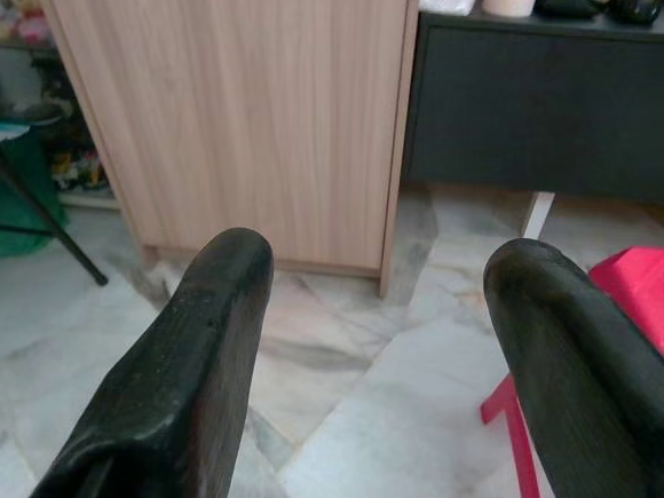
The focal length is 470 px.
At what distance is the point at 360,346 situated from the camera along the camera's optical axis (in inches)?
37.90

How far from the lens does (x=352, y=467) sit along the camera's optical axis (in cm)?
78.1

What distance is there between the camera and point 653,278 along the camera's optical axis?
49.3 cm

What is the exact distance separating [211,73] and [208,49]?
3.9 cm

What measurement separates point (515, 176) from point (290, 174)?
486 millimetres

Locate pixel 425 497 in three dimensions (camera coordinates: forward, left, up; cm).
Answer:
(74.6, -15.1, -40.0)

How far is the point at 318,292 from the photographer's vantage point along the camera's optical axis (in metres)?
1.07

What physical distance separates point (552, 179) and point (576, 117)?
14.1 centimetres

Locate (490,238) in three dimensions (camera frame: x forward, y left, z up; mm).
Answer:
(1223, -422, 28)

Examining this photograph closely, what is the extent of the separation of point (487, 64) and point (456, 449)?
694 millimetres

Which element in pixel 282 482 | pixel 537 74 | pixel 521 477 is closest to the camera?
pixel 521 477

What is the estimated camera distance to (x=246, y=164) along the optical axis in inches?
34.09

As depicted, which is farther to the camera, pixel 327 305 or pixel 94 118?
pixel 327 305

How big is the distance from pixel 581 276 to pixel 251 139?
795mm

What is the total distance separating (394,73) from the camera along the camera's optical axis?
71.3 cm

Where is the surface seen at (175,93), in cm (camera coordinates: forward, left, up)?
(78.9, 26.3, 26.3)

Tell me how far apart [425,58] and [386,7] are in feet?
0.73

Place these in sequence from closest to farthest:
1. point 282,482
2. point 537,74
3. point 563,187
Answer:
1. point 282,482
2. point 537,74
3. point 563,187

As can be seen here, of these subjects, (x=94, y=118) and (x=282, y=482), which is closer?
(x=282, y=482)

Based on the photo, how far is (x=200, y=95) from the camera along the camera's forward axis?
785 millimetres

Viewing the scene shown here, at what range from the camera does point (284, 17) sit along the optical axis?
26.73 inches

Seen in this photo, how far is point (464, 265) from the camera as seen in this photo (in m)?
1.15
